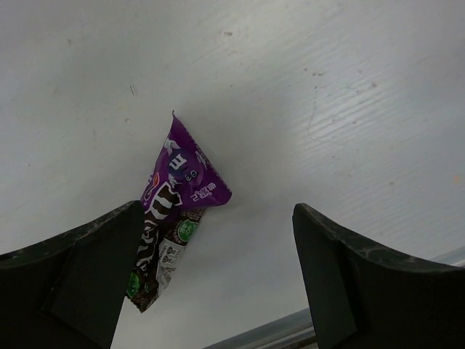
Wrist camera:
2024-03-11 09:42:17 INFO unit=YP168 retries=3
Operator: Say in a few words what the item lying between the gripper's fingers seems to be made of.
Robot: Thin, shiny plastic film
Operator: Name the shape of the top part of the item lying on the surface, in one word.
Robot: Triangle
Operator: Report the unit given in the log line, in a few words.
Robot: YP168
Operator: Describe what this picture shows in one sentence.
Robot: A folded purple wrapper with white lettering and some green on it lies on a pale grey surface, with two dark gripper fingers at the bottom of the view.
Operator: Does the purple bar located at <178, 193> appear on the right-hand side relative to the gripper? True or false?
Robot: false
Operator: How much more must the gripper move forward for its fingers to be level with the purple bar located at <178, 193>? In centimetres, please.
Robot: 1.7
